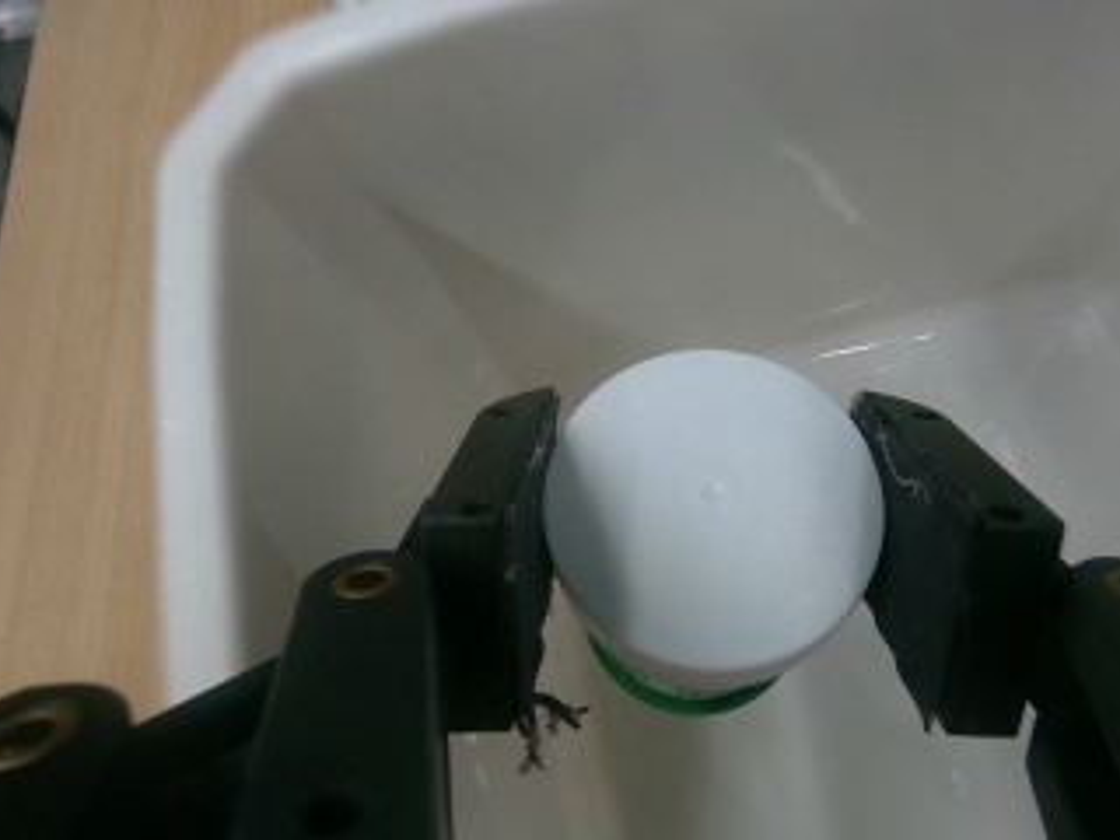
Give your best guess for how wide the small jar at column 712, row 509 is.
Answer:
roughly 4.0 centimetres
